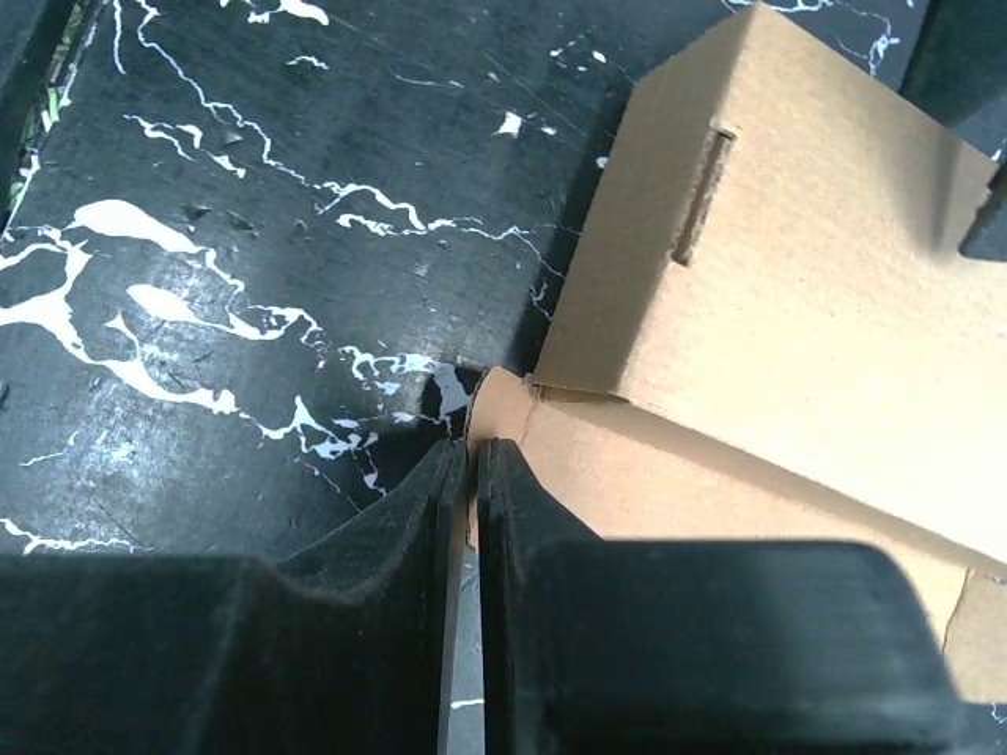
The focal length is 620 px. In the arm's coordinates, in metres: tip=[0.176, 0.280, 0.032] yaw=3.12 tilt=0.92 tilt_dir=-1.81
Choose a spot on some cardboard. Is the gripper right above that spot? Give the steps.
Cardboard: pixel (774, 360)
Where the gripper would land: (467, 451)
Offset right in the picture ≈ 0.056 m
Offset up in the picture ≈ 0.021 m
Picture right, in the arm's axes = (cos(yaw), sin(yaw)) = (cos(3.12), sin(3.12)) = (-1.000, 0.022)
Picture up, in the arm's axes = (-sin(yaw), cos(yaw)) = (-0.022, -1.000)
Move = offset right × picture right + offset up × picture up = 0.056 × (-1.000, 0.022) + 0.021 × (-0.022, -1.000) = (-0.056, -0.020) m
Goal = tip + move = (0.176, 0.280) + (-0.056, -0.020) = (0.120, 0.260) m
Length of the move = √((-0.056)² + (-0.020)²) = 0.059 m
Lined up (within 0.02 m)? 0.059 ≥ 0.02, so no
